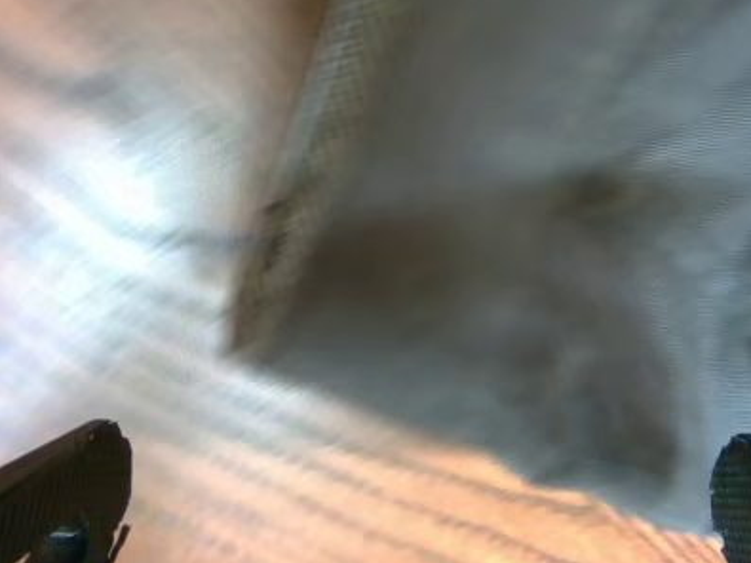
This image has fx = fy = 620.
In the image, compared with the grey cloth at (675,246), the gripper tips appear lower.
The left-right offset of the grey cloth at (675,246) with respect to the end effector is 4.7 centimetres to the right.
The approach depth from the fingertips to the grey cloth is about 3.1 centimetres.
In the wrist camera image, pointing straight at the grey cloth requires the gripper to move up.
